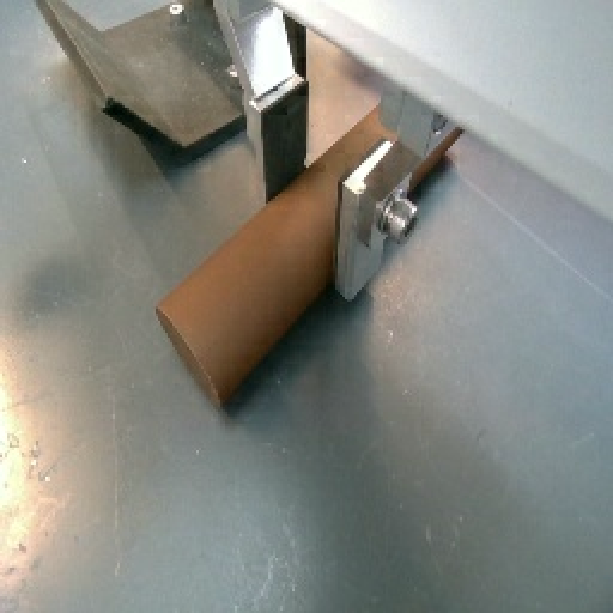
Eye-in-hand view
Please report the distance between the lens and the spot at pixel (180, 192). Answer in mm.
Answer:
Maybe 178 mm.
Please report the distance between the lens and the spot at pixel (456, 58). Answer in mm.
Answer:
Maybe 65 mm.
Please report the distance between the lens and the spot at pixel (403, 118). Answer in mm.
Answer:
Maybe 112 mm.
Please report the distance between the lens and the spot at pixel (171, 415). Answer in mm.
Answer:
Maybe 127 mm.
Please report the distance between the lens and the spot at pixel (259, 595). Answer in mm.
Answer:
Maybe 103 mm.
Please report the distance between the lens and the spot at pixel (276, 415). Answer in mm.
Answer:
Maybe 127 mm.
